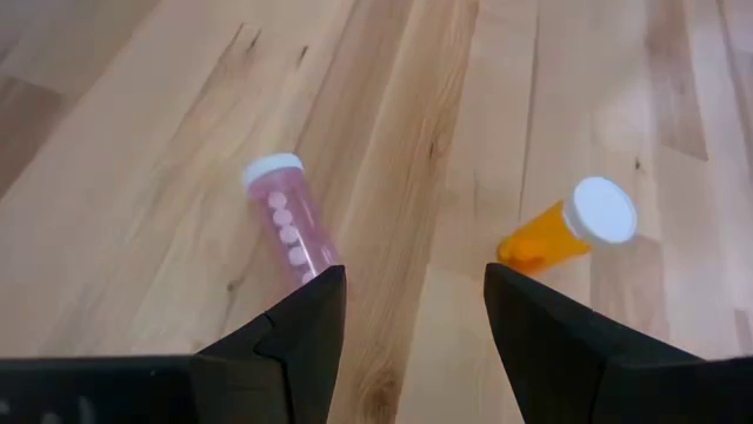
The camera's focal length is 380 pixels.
1. my fingertips and the pink bottle at 275,184, less than 3 cm apart? Answer yes or no.
no
2. Distance of the white cap at 600,213 from the lens?
13.6 cm
3. In the left-right direction, how far is the white cap at 600,213 from the fingers?
right by 6.9 cm
